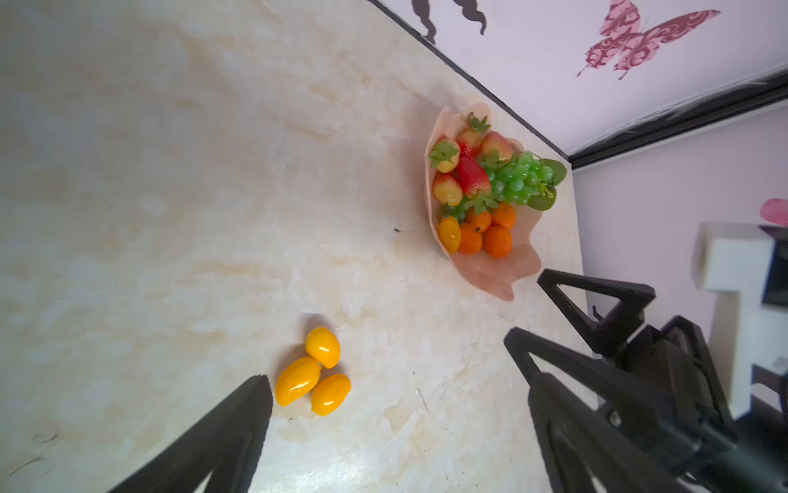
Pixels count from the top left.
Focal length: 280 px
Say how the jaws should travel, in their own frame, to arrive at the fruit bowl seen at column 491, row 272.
Right by 0.134 m, then down by 0.131 m, then forward by 0.264 m

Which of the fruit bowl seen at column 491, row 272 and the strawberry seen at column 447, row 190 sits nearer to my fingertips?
The strawberry

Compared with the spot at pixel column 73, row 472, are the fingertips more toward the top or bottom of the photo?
Top

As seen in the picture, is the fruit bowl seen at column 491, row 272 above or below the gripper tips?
Above

